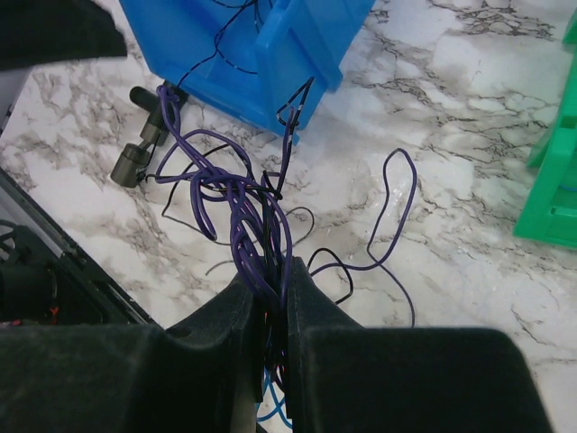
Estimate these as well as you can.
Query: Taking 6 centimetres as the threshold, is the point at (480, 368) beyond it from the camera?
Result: no
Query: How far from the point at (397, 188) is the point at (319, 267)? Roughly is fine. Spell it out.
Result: nine centimetres
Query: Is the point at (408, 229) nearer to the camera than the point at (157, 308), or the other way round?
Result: the point at (408, 229)
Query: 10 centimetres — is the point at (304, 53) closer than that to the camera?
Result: no
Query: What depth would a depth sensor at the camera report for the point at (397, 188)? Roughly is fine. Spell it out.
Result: twenty-eight centimetres
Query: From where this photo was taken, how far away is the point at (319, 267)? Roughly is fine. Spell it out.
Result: thirty centimetres
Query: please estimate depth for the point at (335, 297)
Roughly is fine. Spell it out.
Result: twenty-nine centimetres
